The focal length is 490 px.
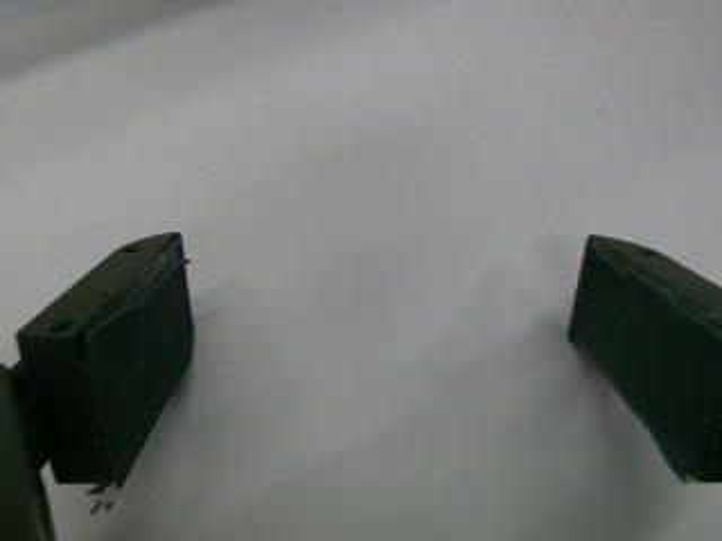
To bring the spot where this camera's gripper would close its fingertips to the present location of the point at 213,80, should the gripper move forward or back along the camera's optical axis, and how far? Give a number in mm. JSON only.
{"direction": "forward", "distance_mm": 23}

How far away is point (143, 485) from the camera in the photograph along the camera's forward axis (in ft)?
0.292

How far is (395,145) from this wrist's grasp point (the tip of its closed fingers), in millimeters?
43

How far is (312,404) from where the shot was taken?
0.319 ft

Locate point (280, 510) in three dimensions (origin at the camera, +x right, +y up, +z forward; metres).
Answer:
(-0.015, -0.044, 0.088)

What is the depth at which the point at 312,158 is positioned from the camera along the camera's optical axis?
0.412 feet

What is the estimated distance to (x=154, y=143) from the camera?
126 mm

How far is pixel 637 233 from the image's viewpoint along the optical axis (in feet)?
0.389

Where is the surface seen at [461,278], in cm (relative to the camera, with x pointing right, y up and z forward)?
(2.3, -0.2, 11.1)

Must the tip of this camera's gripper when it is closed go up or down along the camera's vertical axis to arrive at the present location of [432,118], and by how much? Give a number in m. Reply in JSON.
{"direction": "up", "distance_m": 0.049}

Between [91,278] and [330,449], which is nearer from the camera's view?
[91,278]

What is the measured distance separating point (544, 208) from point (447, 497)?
0.071m

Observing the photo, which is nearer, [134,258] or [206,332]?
[134,258]

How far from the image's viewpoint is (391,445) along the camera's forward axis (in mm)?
94

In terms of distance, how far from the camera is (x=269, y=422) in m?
0.095

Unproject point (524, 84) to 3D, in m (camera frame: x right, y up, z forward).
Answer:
(0.047, 0.053, 0.140)

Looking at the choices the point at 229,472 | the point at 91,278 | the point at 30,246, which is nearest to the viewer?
the point at 91,278

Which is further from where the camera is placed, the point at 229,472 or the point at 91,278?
the point at 229,472

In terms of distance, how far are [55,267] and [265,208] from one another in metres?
0.049

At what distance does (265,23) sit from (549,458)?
0.140 m

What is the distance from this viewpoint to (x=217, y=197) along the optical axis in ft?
0.391

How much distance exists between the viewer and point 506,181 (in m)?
0.124

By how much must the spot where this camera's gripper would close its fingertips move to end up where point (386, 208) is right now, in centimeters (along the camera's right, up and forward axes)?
(-0.1, 2.3, 0.6)

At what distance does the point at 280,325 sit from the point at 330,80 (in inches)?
2.94

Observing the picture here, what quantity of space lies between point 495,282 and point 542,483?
4.2 centimetres

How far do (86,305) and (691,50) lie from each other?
17.6cm

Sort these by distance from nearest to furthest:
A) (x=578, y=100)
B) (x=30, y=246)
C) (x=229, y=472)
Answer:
(x=229, y=472)
(x=30, y=246)
(x=578, y=100)
